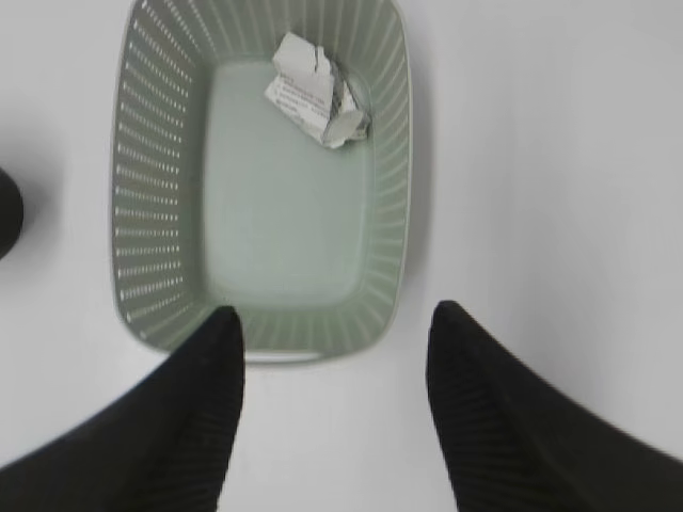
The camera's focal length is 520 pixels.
**What's the z-distance of the waste paper at column 317, row 90 from the camera in m?**
about 0.340 m

**What's the z-distance of point column 343, row 157 from the camera in m?**
about 0.362 m

**What's the z-distance of point column 265, row 459 from the camera in m?**
about 0.361 m

**What's the z-distance of point column 404, row 460 from the camera in m?**
about 0.363 m

**What's the z-distance of point column 481, row 454 from the camera in m?**
about 0.087 m

**What's the z-distance of point column 473, row 341 from the camera in m?**
about 0.098 m

**Calculate the distance from the waste paper at column 317, row 90 to point column 265, row 459. In m, please.**
about 0.251 m

